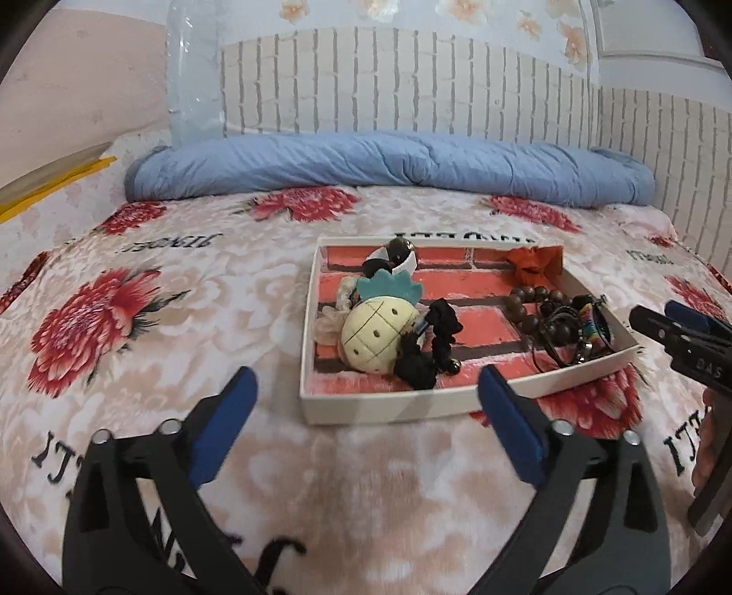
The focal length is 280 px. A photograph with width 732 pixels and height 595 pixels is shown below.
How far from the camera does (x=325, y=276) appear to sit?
0.33 meters

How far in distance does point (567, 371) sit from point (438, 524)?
0.14 metres

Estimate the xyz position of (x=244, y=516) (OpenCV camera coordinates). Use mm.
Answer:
(-71, 132, 115)

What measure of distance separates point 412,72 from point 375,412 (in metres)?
1.21

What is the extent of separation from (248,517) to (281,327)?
0.565ft

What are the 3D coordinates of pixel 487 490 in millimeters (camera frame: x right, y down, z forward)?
(77, 127, 134)

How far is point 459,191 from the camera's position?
2.420 ft

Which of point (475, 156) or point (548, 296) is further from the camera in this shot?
point (475, 156)

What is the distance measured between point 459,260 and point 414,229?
12.8 centimetres

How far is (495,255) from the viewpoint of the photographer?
379mm

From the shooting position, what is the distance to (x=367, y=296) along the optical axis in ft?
0.65

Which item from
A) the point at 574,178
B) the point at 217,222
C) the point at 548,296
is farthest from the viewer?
the point at 574,178

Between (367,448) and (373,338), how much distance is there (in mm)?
75

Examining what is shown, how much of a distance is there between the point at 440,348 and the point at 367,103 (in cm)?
109.7

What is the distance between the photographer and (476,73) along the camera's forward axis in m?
0.86

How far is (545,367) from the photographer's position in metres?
0.21

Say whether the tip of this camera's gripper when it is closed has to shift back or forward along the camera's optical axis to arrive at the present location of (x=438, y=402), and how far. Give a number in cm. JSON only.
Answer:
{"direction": "forward", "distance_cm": 3.6}

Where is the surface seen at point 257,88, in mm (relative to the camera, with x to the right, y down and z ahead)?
(-445, -837, 884)

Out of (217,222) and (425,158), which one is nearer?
(217,222)

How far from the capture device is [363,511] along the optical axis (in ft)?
0.42

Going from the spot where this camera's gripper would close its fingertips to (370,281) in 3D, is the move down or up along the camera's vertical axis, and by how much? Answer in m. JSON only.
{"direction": "up", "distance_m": 0.042}

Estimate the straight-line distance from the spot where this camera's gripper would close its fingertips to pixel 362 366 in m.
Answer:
0.07

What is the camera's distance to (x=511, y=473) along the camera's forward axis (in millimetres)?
142

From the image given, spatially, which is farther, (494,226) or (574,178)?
(574,178)

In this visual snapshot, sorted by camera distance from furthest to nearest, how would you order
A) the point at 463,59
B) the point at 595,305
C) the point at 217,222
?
the point at 463,59 → the point at 217,222 → the point at 595,305

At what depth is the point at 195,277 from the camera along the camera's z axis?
333 millimetres

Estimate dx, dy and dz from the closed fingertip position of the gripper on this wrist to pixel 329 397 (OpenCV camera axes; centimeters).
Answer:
(-2.0, 2.6, 2.3)
